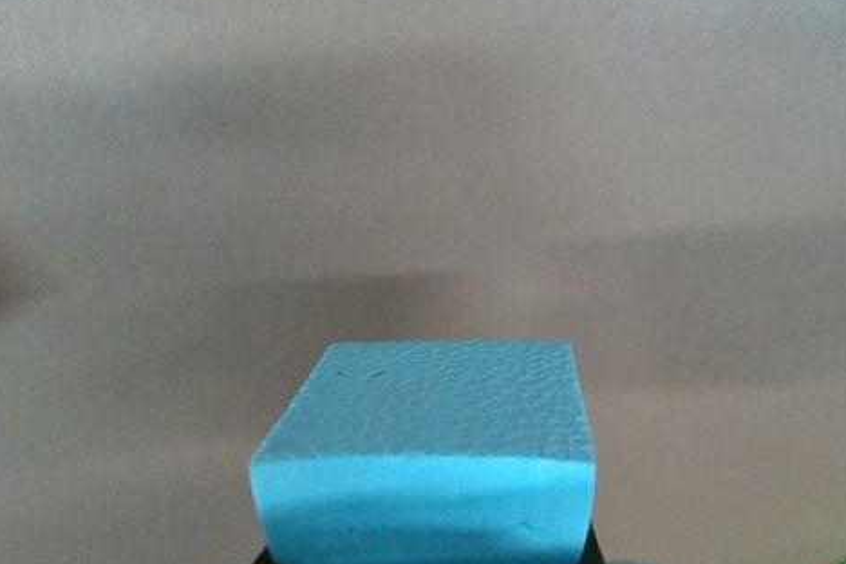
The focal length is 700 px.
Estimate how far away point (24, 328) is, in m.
0.278
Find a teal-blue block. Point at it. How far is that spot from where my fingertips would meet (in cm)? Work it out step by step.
Where the fingertips would meet: at (441, 521), depth ~ 16.4 cm
Teal-blue block: at (423, 472), depth ~ 11.3 cm
Forward = object depth - fingertip depth = 11.3 - 16.4 = -5.1 cm
Right of the fingertips ~ 0.1 cm
Down from the fingertips ~ -2.6 cm
Straight-line distance = sqrt(forward**2 + right**2 + down**2) = sqrt((-5.1)**2 + 0.1**2 + (-2.6)**2) = 5.7 cm
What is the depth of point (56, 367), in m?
0.283
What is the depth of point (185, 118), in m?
0.248
